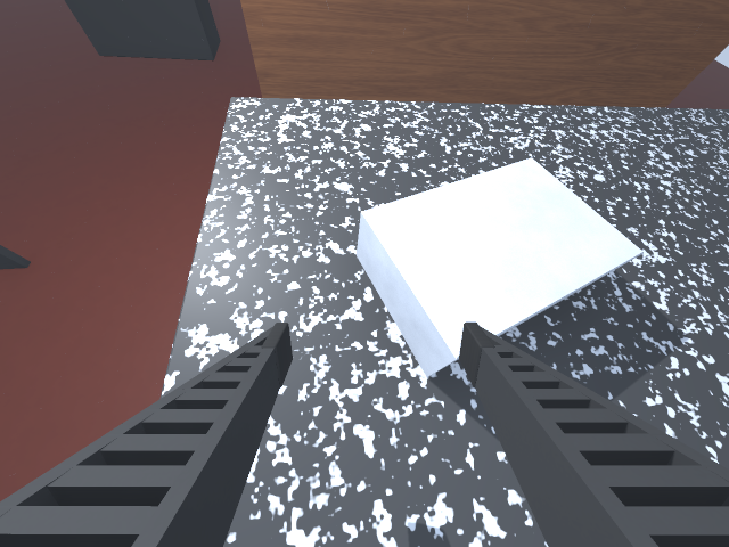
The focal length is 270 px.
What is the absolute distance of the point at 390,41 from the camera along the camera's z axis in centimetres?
49.3

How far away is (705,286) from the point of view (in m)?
0.227

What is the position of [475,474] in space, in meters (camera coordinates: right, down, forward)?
(0.061, 0.110, 0.146)

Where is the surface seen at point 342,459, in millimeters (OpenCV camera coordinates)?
(-12, 101, 144)

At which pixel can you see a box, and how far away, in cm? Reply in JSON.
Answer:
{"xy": [483, 255], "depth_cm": 15.9}

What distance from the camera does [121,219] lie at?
126.5 cm

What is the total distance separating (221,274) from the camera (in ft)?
0.638

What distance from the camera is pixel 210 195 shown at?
232 millimetres

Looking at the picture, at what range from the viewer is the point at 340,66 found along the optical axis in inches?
20.35

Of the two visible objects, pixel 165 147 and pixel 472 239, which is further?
pixel 165 147

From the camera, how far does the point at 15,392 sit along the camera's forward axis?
34.66 inches

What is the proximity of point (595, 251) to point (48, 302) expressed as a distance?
64.25 inches

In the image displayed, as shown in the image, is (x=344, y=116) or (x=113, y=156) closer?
(x=344, y=116)

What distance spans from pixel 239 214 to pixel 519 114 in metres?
0.367

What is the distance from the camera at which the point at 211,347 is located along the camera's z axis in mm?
168

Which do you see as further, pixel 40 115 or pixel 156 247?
pixel 40 115

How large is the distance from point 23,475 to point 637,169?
1563 mm

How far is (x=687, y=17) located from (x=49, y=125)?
269.4cm
